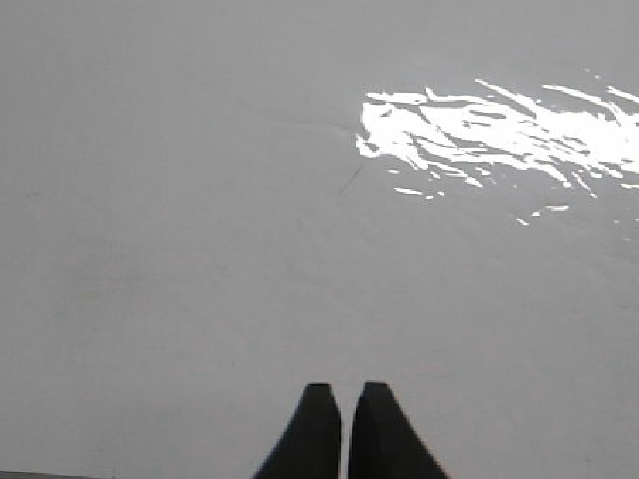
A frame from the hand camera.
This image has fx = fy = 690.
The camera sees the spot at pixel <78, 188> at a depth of 27.8 cm.
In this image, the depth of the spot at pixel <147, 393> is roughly 25.2 cm.
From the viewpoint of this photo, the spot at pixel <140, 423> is 24.8 cm away.
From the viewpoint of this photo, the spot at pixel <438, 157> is 28.8 cm away.
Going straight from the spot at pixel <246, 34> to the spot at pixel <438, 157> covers 10.0 cm.
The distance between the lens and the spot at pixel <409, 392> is 25.5 cm.
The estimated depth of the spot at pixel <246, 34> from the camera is 30.6 cm.
